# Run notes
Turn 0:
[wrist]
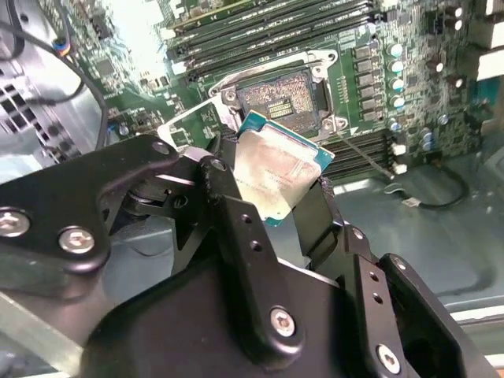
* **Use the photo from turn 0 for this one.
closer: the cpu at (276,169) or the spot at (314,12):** the cpu at (276,169)
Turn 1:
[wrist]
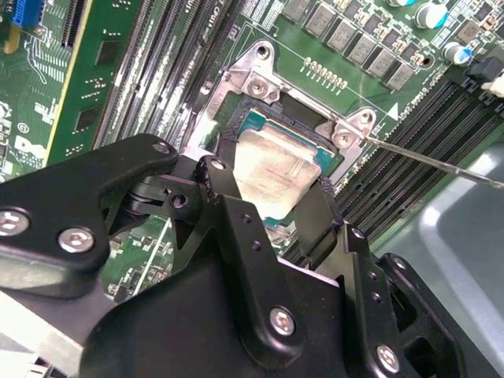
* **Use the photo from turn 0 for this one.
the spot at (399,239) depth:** 236 mm
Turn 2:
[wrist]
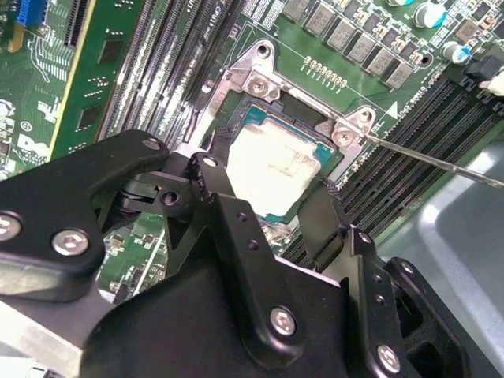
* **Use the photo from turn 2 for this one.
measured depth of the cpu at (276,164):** 152 mm
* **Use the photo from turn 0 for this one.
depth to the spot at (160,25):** 223 mm
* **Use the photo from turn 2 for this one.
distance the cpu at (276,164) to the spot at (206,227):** 70 mm
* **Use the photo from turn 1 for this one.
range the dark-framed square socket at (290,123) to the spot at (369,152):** 44 mm
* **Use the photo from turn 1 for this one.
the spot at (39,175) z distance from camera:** 69 mm
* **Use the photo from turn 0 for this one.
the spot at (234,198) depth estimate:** 94 mm
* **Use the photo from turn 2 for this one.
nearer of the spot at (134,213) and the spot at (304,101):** the spot at (134,213)
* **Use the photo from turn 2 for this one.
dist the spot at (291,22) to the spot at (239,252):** 98 mm
